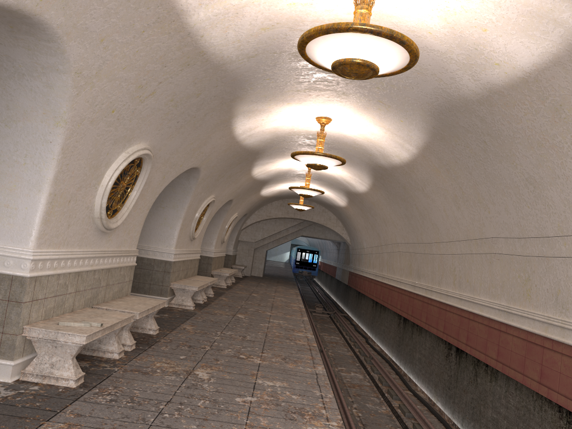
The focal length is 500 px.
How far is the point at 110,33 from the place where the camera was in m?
3.98

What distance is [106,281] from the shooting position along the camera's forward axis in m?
6.76

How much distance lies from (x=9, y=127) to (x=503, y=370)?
671 centimetres

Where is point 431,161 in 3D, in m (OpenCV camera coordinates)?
(2.44, -0.88, 8.30)

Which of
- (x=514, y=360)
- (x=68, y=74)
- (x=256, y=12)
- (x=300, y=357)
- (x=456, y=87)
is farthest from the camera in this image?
(x=300, y=357)

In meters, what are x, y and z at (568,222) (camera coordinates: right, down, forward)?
(3.07, 0.08, 5.39)

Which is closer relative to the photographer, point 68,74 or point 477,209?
point 68,74

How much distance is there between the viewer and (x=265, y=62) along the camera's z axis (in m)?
6.15

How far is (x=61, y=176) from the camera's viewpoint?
15.7 ft

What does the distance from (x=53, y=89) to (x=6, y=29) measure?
0.67m

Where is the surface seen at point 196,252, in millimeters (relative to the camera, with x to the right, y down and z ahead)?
(-2389, 1020, 13200)

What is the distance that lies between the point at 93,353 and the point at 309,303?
2179cm

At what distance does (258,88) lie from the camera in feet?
23.1

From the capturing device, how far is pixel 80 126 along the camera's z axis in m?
4.66

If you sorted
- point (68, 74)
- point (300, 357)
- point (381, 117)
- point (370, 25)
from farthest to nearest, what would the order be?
point (381, 117)
point (300, 357)
point (68, 74)
point (370, 25)

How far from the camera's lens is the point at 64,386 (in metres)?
4.65

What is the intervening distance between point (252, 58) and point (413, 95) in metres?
2.23

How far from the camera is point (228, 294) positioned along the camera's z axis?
48.8 ft

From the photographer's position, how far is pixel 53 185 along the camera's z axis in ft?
15.5

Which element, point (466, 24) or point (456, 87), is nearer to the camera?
point (466, 24)

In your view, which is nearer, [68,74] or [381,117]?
[68,74]

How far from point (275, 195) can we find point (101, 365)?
15.5 m

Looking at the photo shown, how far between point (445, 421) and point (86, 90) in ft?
25.0
